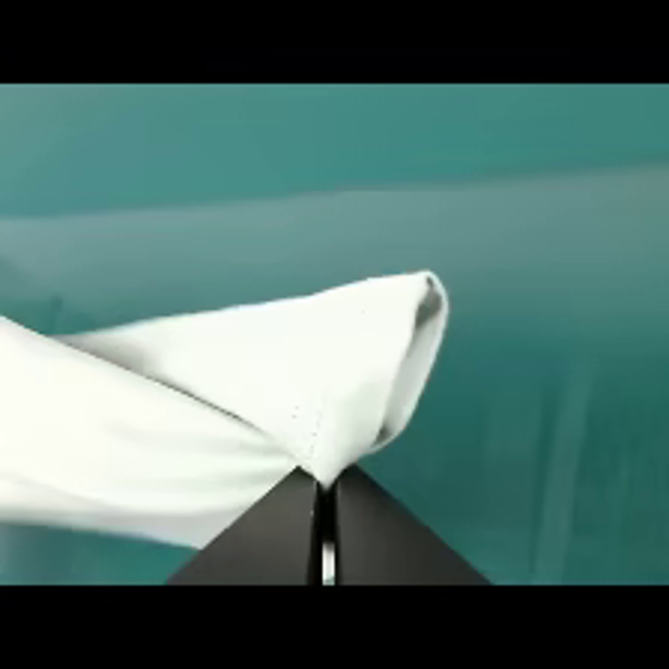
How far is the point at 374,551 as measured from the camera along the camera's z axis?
113 mm

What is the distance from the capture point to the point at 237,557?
112 mm

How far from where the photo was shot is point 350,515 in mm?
129

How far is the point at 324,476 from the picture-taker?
0.15 m

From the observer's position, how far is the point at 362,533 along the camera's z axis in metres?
0.12

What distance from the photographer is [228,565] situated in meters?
0.11

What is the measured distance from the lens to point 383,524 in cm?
12.4

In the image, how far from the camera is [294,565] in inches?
4.47

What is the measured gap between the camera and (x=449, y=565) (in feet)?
0.35
